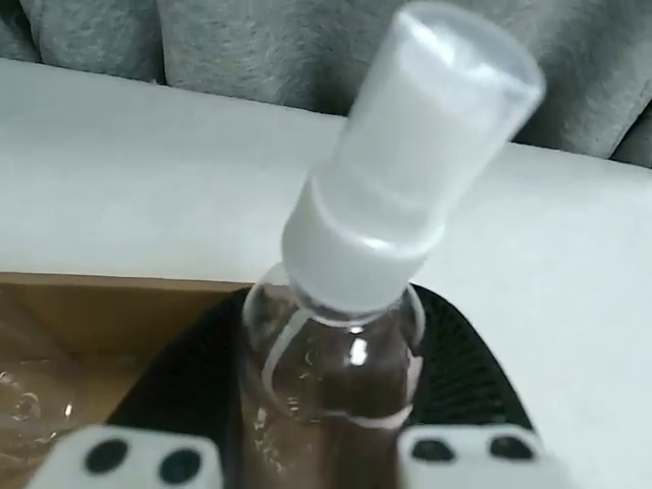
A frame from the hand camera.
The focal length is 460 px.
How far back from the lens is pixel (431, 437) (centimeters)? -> 7.8 cm
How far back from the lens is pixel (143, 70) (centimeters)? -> 31.0 cm
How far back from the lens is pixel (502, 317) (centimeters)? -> 21.6 cm
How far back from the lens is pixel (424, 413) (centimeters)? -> 8.7 cm
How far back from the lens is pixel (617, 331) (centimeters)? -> 21.5 cm
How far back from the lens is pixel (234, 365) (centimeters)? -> 10.1 cm
